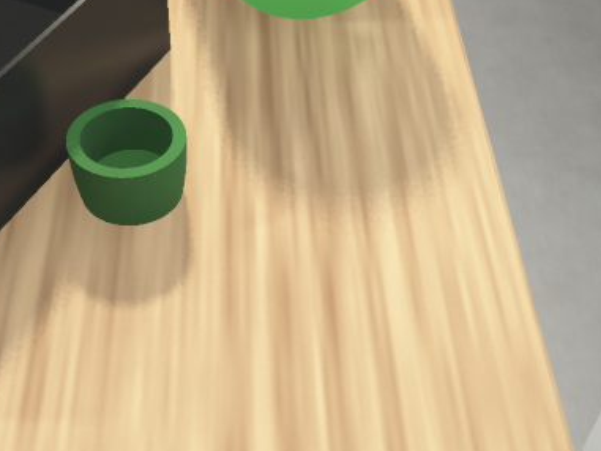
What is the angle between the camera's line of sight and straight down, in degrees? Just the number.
45

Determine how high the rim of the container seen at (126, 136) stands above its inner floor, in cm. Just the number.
1.5

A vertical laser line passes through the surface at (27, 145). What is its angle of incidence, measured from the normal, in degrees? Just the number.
90

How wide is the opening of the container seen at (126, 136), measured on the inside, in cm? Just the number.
2.5

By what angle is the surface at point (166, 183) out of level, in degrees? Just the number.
87

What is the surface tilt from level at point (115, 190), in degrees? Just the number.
88

